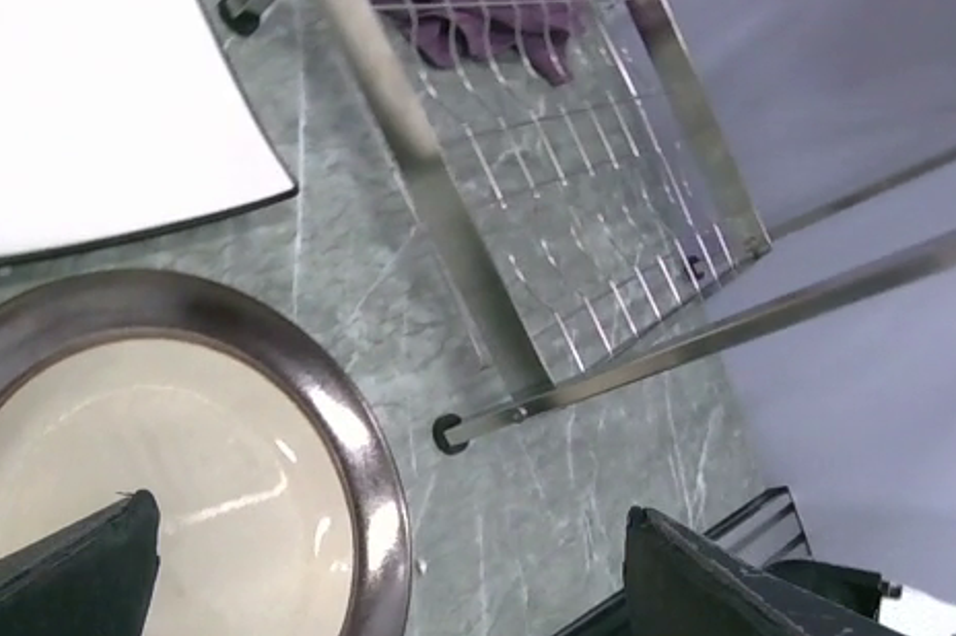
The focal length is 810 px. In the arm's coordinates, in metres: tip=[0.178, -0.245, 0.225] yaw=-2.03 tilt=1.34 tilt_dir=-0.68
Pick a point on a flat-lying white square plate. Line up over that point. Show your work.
Flat-lying white square plate: at (1, 91)
Going straight down, the gripper lands at: (15, 622)
Error right in the image ≈ -0.050 m
Error up in the image ≈ 0.205 m
Image right, in the arm's axes = (cos(yaw), sin(yaw)) = (cos(-2.03), sin(-2.03)) = (-0.443, -0.896)
Image up, in the arm's axes = (-sin(yaw), cos(yaw)) = (0.896, -0.443)
Move = error right * image right + error up * image up = -0.050 * (-0.443, -0.896) + 0.205 * (0.896, -0.443) = (0.206, -0.046) m
New position = tip + move = (0.178, -0.245) + (0.206, -0.046) = (0.384, -0.291) m
Length of the move = sqrt(0.206^2 + (-0.046)^2) = 0.211 m
Lined up to begin with (within 0.02 m)? 0.211 >= 0.02, so no
